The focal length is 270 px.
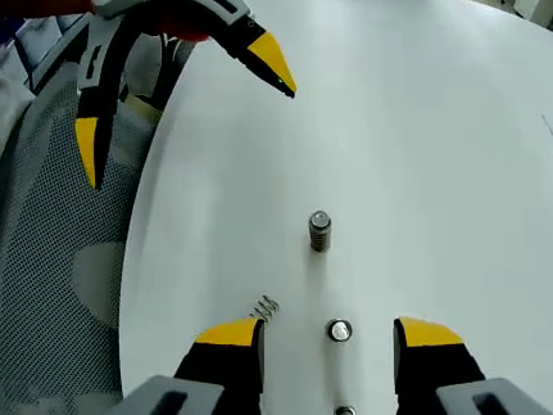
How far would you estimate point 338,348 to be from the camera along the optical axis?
0.629ft

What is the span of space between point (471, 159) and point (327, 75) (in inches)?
8.20

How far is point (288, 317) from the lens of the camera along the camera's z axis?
0.21 m

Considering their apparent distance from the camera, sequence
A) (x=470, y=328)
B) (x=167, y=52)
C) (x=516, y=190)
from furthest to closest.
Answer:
(x=167, y=52) > (x=516, y=190) > (x=470, y=328)

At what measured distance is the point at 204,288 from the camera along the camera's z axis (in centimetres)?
22.8

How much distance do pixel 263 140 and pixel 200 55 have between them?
8.91 inches

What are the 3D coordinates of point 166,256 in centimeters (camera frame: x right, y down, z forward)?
(-10.9, 4.7, 24.6)

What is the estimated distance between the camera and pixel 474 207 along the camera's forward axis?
0.22 meters

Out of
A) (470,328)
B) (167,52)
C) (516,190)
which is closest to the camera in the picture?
(470,328)

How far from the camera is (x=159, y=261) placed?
0.803 ft

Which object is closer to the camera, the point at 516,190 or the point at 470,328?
the point at 470,328

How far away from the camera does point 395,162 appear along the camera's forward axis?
0.25 metres

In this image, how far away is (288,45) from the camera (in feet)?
1.17

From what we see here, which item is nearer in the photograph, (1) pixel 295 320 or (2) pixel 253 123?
(1) pixel 295 320

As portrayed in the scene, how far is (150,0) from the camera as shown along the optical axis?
0.14m

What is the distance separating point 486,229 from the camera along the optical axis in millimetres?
206

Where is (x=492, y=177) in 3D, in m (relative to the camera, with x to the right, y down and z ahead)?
(0.233, -0.031, 0.226)

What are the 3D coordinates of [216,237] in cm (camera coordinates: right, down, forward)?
(-5.7, 2.7, 24.7)

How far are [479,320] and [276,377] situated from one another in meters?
0.18

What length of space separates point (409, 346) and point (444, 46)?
464 millimetres

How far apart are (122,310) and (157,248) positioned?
77mm

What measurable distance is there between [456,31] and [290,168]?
17.42 inches

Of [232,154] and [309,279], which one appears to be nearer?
[309,279]
